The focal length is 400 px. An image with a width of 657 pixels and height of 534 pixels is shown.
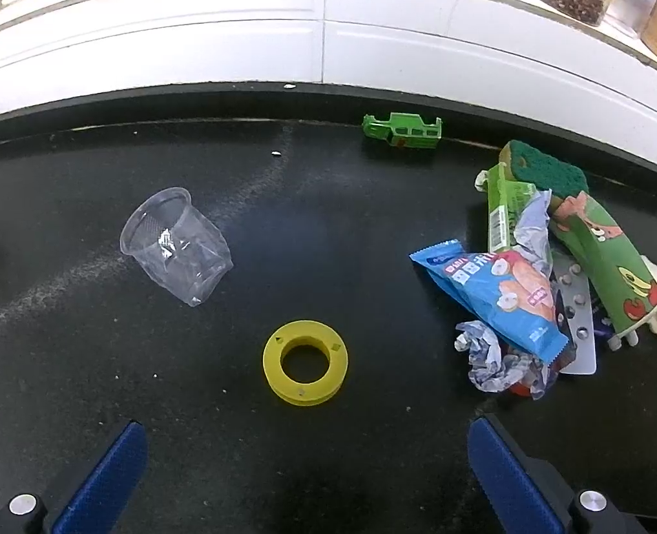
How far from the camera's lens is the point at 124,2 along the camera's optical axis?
0.309m

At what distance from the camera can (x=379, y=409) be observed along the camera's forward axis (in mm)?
267

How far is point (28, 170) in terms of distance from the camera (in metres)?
0.358

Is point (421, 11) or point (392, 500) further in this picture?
point (421, 11)

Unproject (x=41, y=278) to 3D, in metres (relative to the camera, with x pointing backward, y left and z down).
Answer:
(-0.285, 0.253, 0.003)

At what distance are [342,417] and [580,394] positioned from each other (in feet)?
0.680

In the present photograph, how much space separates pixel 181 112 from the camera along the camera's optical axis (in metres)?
0.394

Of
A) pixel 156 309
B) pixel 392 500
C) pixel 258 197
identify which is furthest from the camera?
pixel 258 197

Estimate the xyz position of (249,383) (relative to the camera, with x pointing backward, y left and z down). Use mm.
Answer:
(-269, 56, 82)

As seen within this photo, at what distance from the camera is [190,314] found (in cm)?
28.9

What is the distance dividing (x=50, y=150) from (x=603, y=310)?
23.40 inches

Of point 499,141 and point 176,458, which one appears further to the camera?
point 499,141

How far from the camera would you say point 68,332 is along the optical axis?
0.266 meters

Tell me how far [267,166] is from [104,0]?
27.0 centimetres

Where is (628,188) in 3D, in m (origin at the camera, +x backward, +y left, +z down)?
(-0.406, -0.397, -0.116)

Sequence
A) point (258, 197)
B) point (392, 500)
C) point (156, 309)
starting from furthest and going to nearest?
1. point (258, 197)
2. point (156, 309)
3. point (392, 500)

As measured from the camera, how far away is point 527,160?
327 millimetres

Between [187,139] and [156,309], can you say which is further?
[187,139]

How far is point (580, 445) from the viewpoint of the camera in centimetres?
25.2

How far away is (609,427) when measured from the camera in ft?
0.850

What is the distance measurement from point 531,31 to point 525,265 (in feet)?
0.843

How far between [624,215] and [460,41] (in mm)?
278

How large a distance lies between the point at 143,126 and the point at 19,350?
27.2 cm
